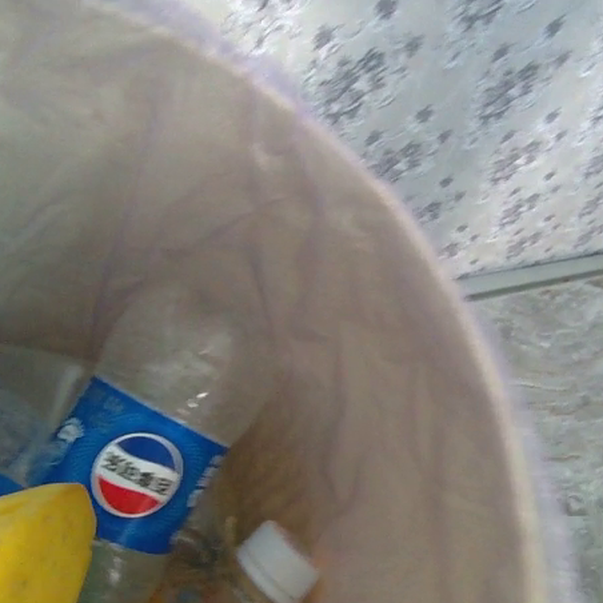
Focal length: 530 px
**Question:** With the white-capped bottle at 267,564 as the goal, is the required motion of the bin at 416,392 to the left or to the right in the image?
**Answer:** left

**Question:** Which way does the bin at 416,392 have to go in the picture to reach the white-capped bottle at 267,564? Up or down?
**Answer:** down

